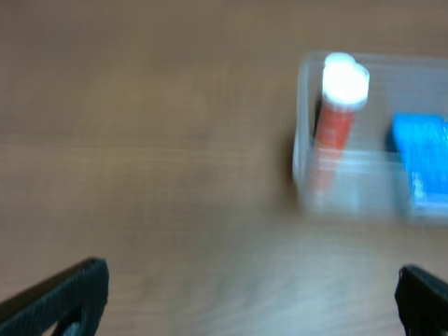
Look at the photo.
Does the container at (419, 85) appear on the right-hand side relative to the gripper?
Yep
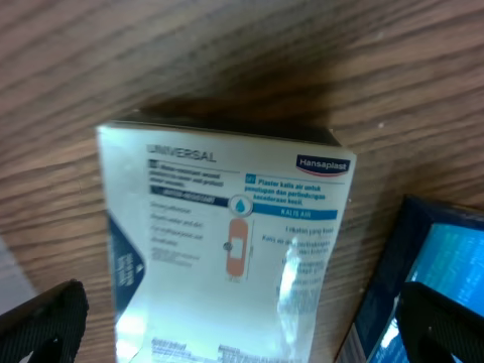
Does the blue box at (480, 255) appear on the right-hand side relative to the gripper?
Yep
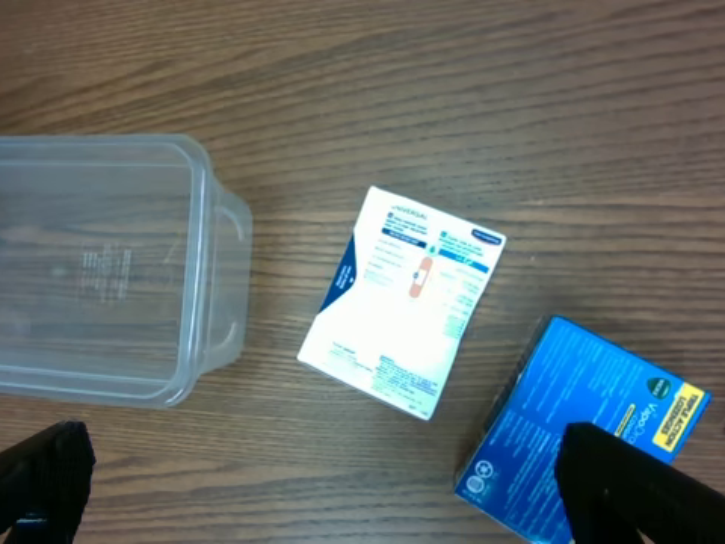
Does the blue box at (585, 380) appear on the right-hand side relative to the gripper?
Yep
